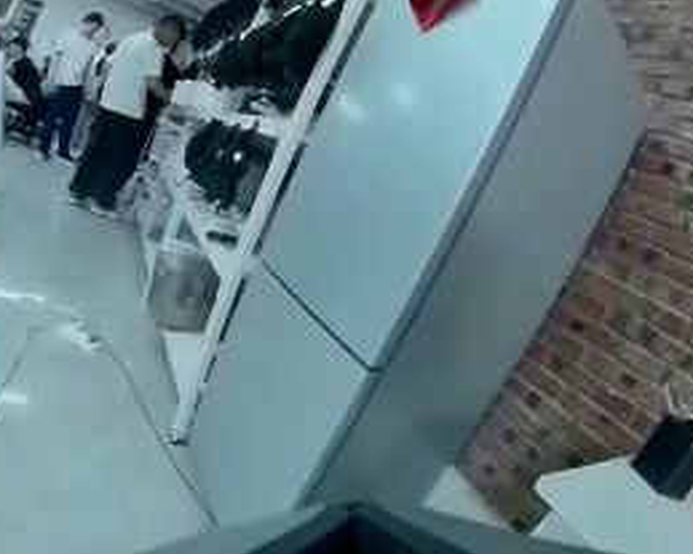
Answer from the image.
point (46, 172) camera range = 318.6 centimetres
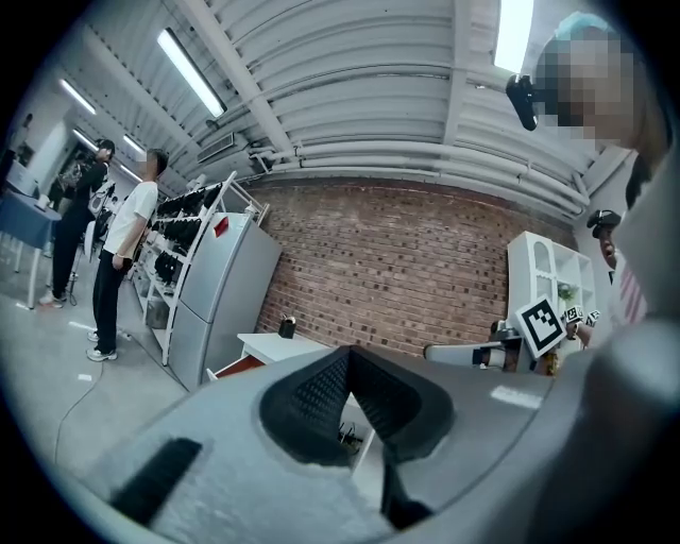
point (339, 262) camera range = 144.2 centimetres
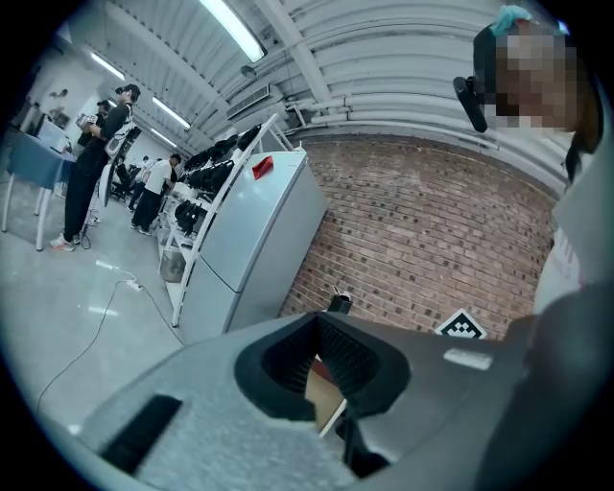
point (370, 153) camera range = 127.6 centimetres
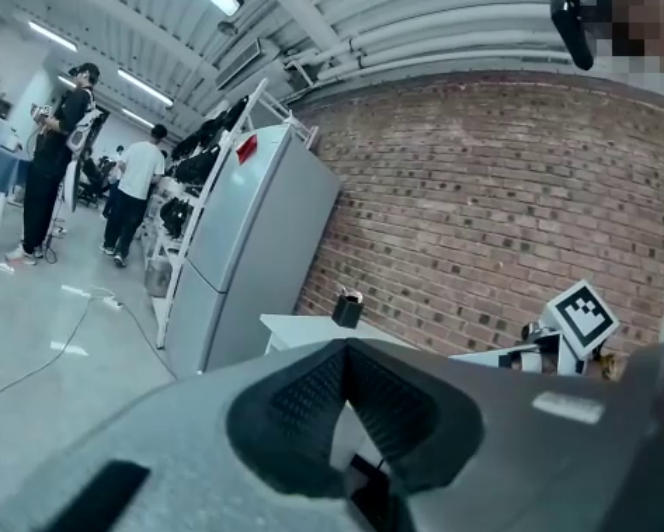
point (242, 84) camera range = 192.2 centimetres
